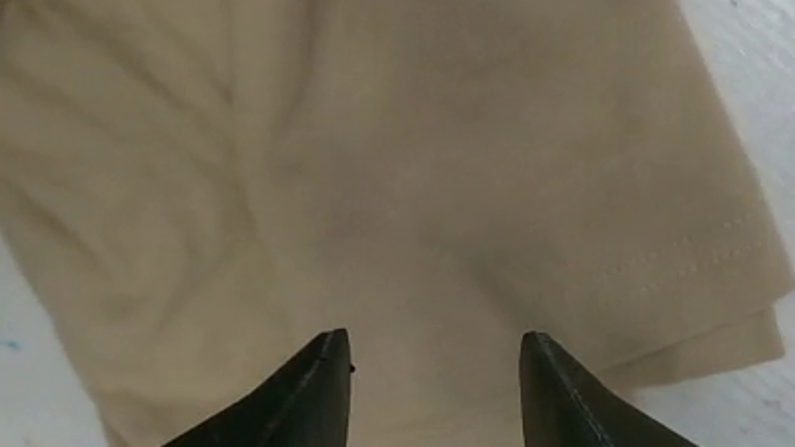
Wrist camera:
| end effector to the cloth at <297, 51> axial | 6 cm |
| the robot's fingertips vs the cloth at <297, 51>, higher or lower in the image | lower |
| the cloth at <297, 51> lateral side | left |
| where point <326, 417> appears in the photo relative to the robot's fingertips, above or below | below |
